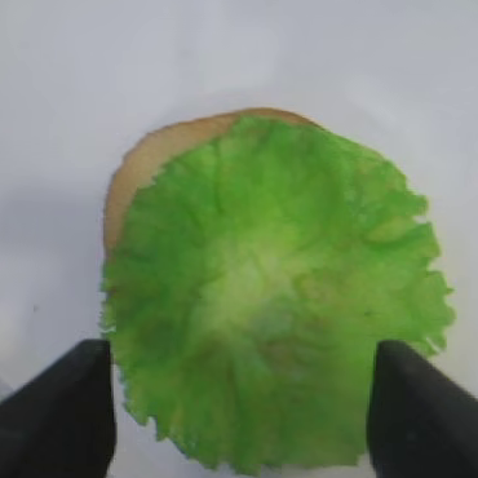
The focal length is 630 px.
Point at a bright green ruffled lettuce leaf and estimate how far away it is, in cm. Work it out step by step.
Position in the image: (275, 252)
Endpoints: (164, 437), (377, 154)
Apparent size = √((377 - 164)² + (437 - 154)²) = 354 px
True size ≈ 11.7 cm
Depth = focal length × true size / apparent size = 630 × 11.7 / 354 = 20.8 cm
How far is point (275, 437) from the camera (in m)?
0.204
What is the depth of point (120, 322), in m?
0.221
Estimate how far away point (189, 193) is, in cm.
21.5
